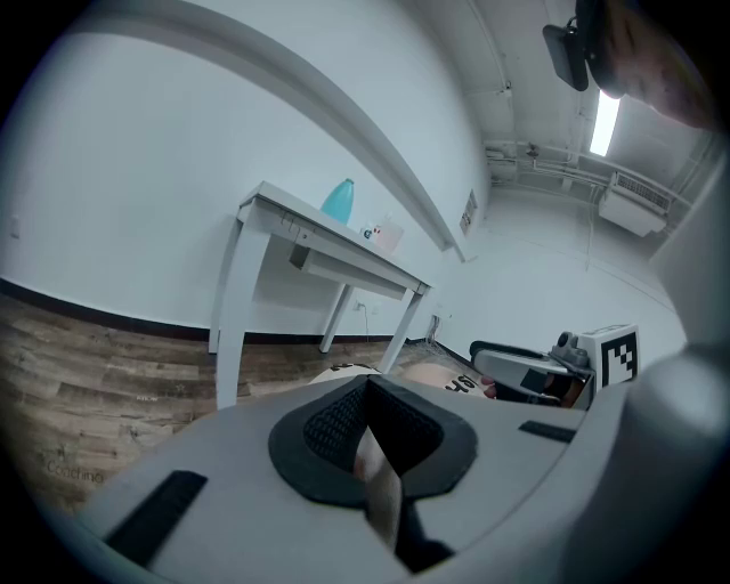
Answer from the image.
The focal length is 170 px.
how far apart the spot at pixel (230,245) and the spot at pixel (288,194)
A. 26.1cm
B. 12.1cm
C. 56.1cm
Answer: C
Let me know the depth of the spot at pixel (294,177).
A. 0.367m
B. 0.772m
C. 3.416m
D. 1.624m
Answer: B
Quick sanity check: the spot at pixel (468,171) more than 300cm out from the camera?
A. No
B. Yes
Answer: A
